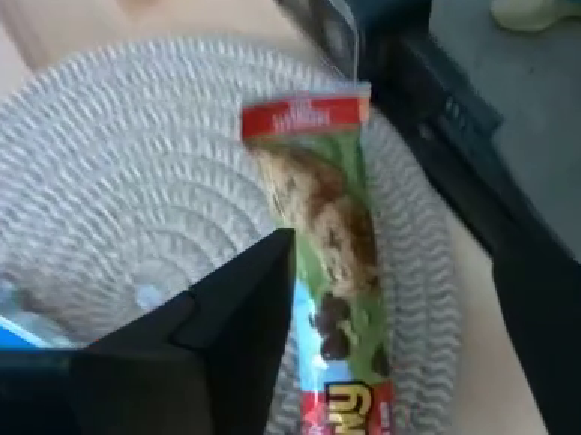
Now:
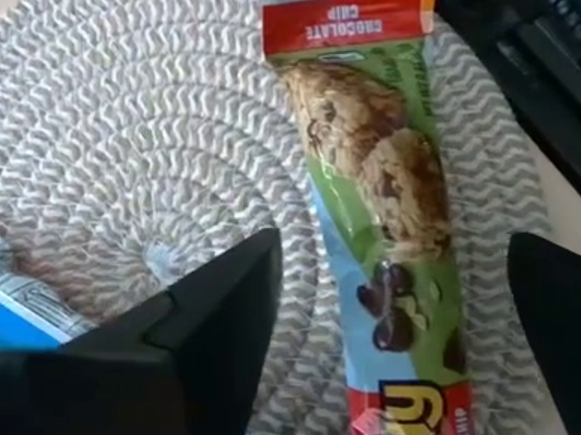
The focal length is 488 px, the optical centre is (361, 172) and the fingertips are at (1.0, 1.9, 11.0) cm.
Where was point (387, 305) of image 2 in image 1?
[331, 327]
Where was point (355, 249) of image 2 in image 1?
[308, 286]
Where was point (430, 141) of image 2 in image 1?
[364, 205]
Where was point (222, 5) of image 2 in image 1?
[204, 91]
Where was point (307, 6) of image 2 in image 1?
[274, 105]
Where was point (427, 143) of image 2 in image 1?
[362, 206]
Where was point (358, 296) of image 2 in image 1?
[309, 321]
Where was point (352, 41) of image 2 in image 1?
[307, 129]
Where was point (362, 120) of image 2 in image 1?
[314, 191]
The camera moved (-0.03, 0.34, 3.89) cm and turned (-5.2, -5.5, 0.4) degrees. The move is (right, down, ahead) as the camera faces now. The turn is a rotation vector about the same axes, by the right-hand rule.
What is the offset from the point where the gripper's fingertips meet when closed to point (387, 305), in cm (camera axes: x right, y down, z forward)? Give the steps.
In image 1: (331, 327)
Lens distortion: small
Corrected for the turn = (331, 327) rotated by (5.2, 5.5, -0.4) degrees = (379, 279)
Shift in y = 279 - 305 = -26 px
Pixels from centre = 279 - 172 = 107 px
Depth = (focal length * move down - pixels from centre * move ahead) / shift = (488 * 0.34 - 107 * 3.89) / (-26) = (165.92 - 416.23) / (-26) = -250.31 / (-26) = 9.6 cm
Right of the camera = (x - centre x) * depth / focal length = (387 - 361) * 9.6 / 488 = 0.5 cm
Down from the camera = (y - centre y) * depth / focal length = (305 - 172) * 9.6 / 488 = 2.6 cm
From the fingertips = (right, down, depth) - fingertips = (0.5, 2.6, 9.6) - (1.0, 1.9, 11.0) = (-0.5, 0.7, -1.4) cm
Between the fingers? yes
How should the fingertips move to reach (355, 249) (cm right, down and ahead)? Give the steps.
In image 1: (308, 286)
Lens distortion: small
Corrected for the turn = (308, 286) rotated by (5.2, 5.5, -0.4) degrees = (356, 240)
Shift in y = 240 - 249 = -9 px, too small to triangulate
Estimated depth ~ 10.5 cm
Right of the camera = (x - centre x) * depth / focal length = (355 - 361) * 10.5 / 488 = -0.1 cm
Down from the camera = (y - centre y) * depth / focal length = (249 - 172) * 10.5 / 488 = 1.7 cm
From the fingertips = (right, down, depth) - fingertips = (-0.1, 1.7, 10.5) - (1.0, 1.9, 11.0) = (-1.1, -0.2, -0.5) cm
Between the fingers? yes
